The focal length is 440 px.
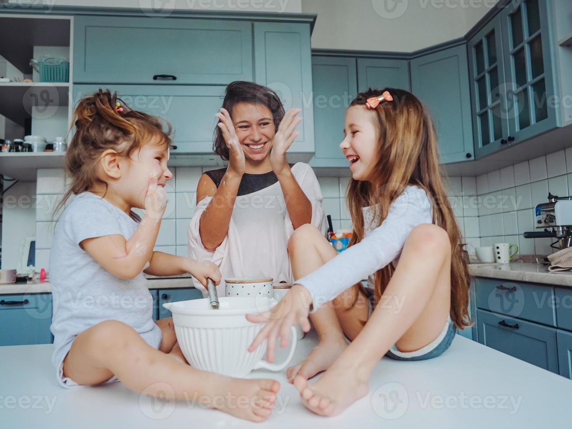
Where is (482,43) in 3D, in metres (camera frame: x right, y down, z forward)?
(1.06, -0.92, 2.35)

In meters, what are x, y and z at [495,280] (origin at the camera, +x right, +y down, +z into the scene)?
(0.90, 0.28, 1.87)

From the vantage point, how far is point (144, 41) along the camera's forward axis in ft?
7.05

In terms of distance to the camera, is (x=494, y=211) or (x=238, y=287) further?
(x=494, y=211)

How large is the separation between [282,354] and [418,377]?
0.25 m

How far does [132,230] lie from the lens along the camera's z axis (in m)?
0.83

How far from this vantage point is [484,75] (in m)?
2.32

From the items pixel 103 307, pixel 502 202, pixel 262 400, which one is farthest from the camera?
pixel 502 202

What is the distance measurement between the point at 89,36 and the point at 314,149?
1.22m

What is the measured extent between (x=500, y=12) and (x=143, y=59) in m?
1.76

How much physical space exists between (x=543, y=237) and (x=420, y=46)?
163cm

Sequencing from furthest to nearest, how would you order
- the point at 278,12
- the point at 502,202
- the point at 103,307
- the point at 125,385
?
the point at 502,202 → the point at 278,12 → the point at 103,307 → the point at 125,385

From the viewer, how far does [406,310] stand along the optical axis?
0.61 meters

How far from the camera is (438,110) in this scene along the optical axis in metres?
2.53

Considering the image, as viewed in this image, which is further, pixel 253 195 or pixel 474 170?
pixel 474 170

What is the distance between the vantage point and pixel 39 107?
2.33 meters

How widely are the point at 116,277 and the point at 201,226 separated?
21.9 inches

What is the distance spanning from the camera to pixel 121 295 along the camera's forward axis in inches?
29.6

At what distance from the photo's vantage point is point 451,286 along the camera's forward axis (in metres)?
0.86

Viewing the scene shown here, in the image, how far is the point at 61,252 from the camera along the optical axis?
0.74 m

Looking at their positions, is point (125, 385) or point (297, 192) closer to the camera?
point (125, 385)

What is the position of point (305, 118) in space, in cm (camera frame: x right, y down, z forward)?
(10, -49, 221)

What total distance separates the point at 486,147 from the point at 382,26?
1.21m
